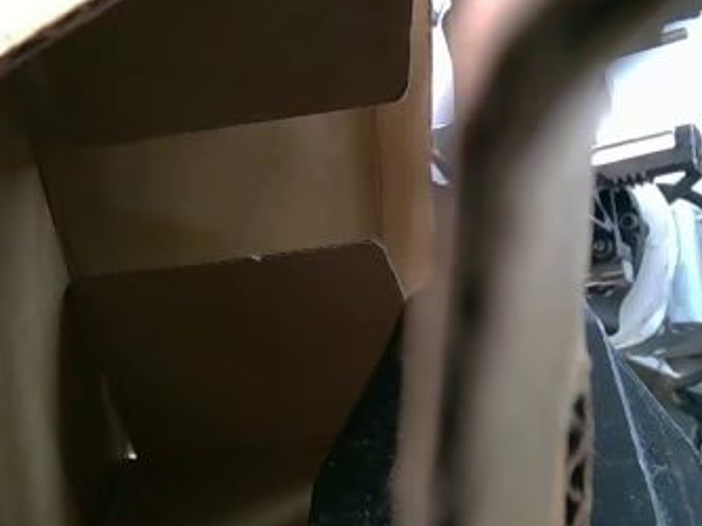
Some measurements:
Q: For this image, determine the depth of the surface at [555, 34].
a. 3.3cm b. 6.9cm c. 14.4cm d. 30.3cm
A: b
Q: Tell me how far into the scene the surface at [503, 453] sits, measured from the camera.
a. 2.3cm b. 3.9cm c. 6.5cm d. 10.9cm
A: c
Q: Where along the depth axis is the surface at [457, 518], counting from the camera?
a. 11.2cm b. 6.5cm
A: b
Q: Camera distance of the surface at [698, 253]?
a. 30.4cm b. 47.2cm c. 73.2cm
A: a
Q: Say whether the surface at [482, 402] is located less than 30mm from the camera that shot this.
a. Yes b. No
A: b
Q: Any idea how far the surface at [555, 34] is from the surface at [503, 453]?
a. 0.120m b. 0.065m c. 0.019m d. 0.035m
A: d
